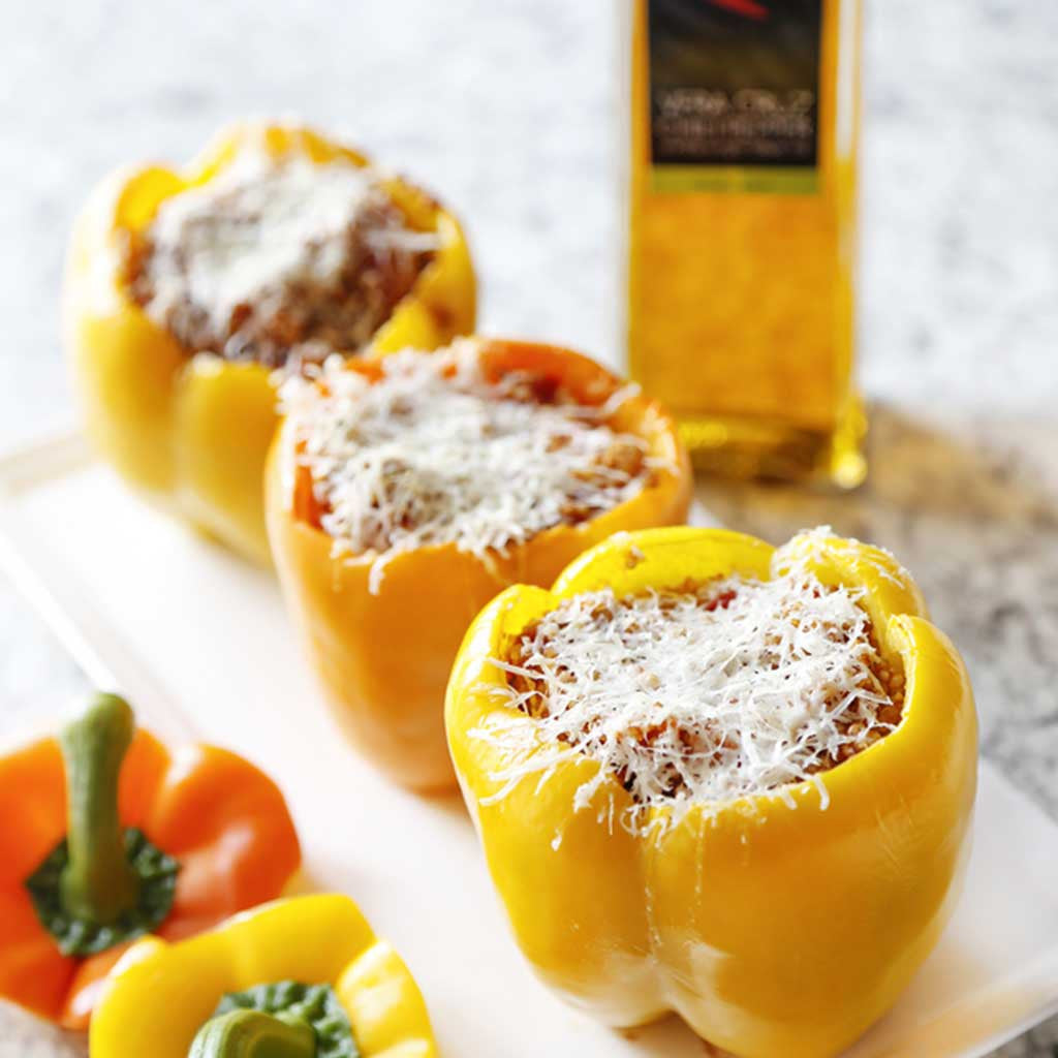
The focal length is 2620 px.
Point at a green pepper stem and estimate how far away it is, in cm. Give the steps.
Location: (97, 812)
Opposite edges: (97, 694), (97, 923)
Span in the image = 923 - 694 = 229 px
Real span: about 4.1 cm
Distance = focal length * real span / span in the image = 2620 * 4.1 / 229 = 46.9 cm
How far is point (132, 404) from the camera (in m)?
0.550
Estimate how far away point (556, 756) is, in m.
0.423
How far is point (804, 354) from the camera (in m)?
0.590
